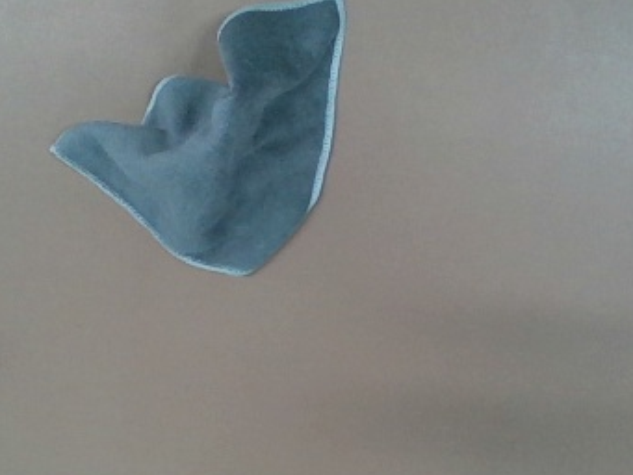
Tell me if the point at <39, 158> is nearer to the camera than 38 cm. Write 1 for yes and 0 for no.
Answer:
0
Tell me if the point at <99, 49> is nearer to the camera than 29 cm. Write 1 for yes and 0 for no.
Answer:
0
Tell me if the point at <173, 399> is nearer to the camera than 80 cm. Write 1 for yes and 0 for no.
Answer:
1
